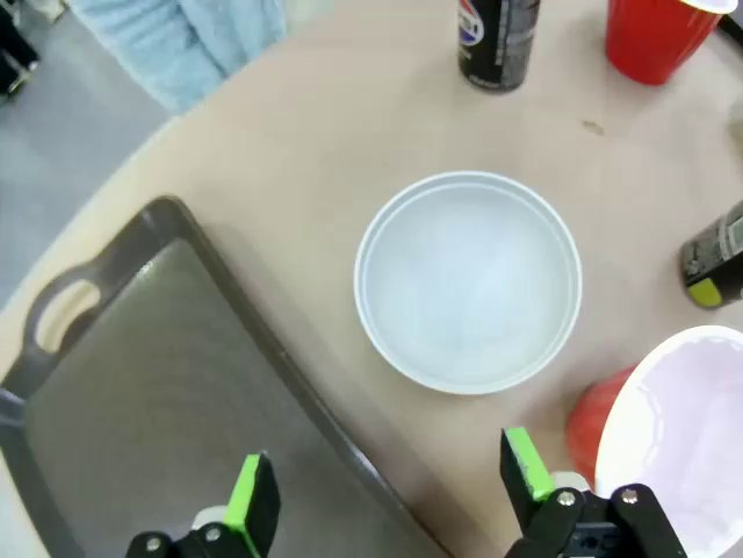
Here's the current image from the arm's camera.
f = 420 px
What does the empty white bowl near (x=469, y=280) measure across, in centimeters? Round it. Something like 11cm.
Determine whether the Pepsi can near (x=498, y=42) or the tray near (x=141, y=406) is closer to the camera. That would be the Pepsi can.
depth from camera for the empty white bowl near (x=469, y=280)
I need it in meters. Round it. The camera is 0.24m from the empty white bowl near (x=469, y=280).
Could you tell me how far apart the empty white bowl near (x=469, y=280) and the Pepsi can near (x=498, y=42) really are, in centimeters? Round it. That's roughly 15cm.
